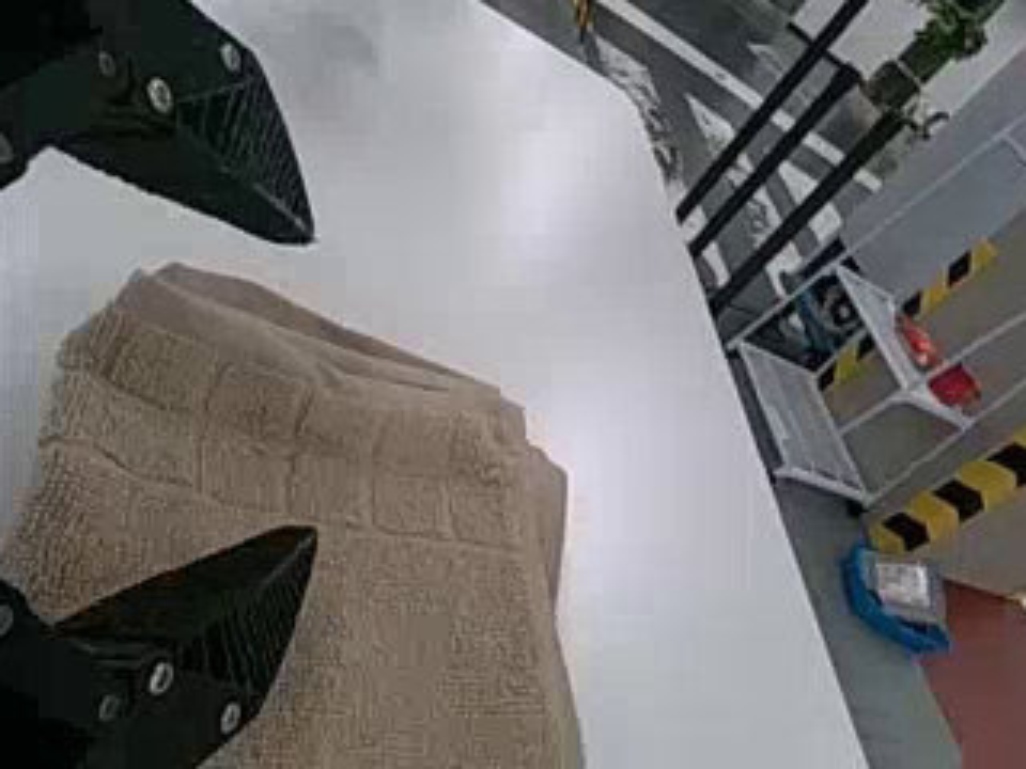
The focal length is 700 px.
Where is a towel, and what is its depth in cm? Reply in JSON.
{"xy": [245, 421], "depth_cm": 26.3}
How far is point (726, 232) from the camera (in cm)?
325.0
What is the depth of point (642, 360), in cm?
49.2
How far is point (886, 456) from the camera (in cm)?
222.5
